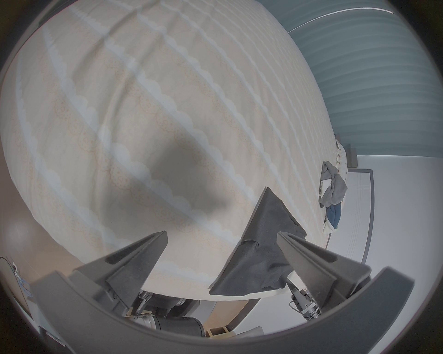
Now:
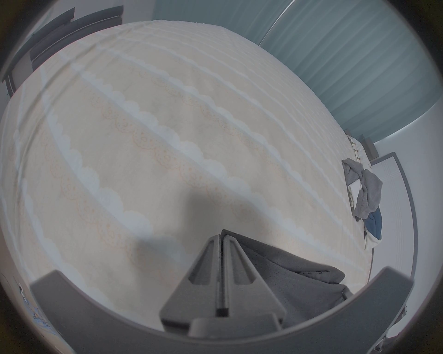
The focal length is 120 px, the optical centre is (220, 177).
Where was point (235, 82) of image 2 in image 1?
[278, 94]
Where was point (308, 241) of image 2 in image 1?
[292, 204]
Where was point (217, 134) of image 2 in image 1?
[269, 138]
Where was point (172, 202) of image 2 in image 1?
[252, 172]
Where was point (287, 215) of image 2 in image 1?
[286, 187]
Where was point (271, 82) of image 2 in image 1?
[296, 91]
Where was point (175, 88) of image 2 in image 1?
[251, 96]
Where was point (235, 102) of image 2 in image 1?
[277, 114]
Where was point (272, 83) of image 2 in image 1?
[296, 92]
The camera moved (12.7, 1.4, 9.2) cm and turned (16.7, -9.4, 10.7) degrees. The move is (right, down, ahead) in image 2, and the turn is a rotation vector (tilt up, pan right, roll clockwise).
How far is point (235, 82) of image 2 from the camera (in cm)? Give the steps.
Same point in image 1: (278, 94)
Lens distortion: too large to triangulate
Estimated depth ≈ 18.6 cm
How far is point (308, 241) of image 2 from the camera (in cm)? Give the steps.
Same point in image 1: (292, 204)
Lens distortion: too large to triangulate
Estimated depth ≈ 13.7 cm
